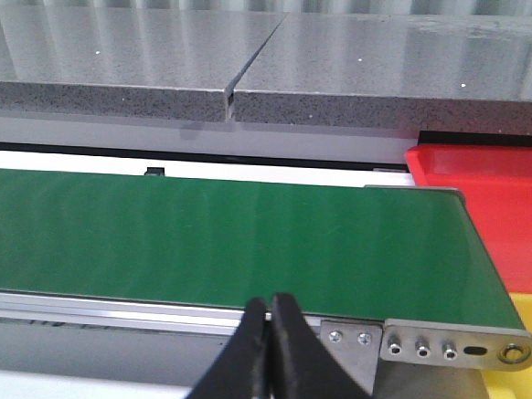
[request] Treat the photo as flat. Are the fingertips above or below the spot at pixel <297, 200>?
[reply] Below
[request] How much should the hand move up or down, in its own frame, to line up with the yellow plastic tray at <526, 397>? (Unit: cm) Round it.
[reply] Down by 14 cm
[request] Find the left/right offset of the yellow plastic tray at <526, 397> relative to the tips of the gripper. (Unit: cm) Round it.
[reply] Right by 16 cm
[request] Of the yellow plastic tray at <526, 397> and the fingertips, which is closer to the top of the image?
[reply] The fingertips
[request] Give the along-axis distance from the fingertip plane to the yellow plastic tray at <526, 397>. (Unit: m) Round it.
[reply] Roughly 0.13 m
